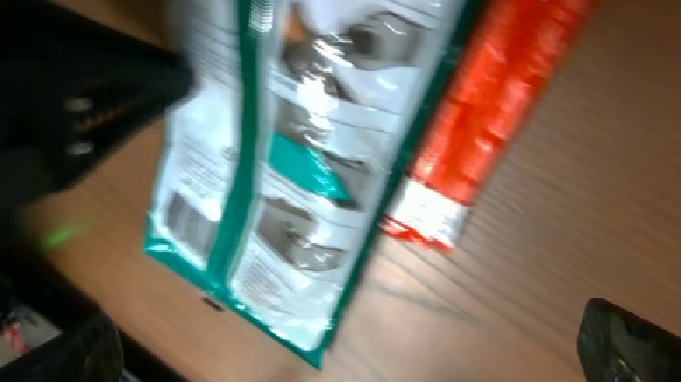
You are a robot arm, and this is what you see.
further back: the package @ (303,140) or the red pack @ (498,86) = package
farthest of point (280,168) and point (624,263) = point (280,168)
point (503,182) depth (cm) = 19
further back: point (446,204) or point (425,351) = point (425,351)
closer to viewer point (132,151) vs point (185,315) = point (132,151)
